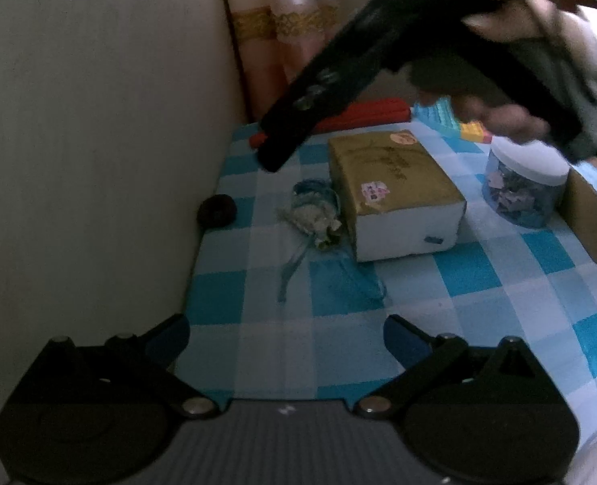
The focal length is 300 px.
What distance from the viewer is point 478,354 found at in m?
0.080

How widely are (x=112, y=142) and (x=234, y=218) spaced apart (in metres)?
0.170

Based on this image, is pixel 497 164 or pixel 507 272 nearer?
pixel 507 272

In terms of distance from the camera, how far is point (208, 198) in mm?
322

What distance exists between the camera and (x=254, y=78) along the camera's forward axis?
57.0cm

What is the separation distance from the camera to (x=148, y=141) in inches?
8.22

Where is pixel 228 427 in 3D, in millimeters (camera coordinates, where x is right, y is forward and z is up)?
(-13, 48, -35)

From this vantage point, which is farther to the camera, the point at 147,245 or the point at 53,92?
the point at 147,245

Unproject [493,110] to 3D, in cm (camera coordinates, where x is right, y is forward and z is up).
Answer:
(10.3, 12.2, 6.9)

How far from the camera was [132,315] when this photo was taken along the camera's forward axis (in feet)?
0.560

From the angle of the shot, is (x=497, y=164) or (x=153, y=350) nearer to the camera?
(x=153, y=350)

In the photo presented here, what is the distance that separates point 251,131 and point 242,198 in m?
0.199

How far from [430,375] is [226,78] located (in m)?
0.540

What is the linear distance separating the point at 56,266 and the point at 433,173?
0.880 feet

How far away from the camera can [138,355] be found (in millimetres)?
75

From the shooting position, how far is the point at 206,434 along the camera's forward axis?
45mm

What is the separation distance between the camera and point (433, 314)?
205 millimetres

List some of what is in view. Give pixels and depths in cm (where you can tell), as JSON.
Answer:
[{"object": "pinkish curtain", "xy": [285, 43], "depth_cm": 47.8}, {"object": "plain pale wall", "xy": [88, 136], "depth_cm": 13.5}, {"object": "gold box", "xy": [391, 185], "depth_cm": 22.5}, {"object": "counter", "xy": [471, 297], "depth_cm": 20.9}, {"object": "gold patterned band", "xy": [285, 23]}, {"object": "blue organza pouch", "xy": [313, 213], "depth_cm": 26.9}]
